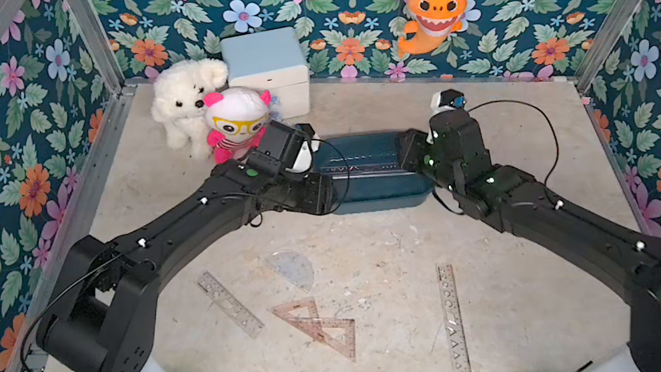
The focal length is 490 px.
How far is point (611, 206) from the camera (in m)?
1.01
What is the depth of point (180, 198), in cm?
101.9
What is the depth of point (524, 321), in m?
0.86
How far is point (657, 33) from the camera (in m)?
1.01
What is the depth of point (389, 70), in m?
1.25
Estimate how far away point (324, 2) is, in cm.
109.8
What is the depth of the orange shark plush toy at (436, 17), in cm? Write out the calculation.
Real size ≈ 10.8 cm
Edges: (410, 12), (462, 22)
Size in pixels = √((462 − 410)² + (22 − 12)²) = 53 px
Distance from the camera = focal length × real size / size in pixels = 490 × 10.8 / 53 = 99.8 cm
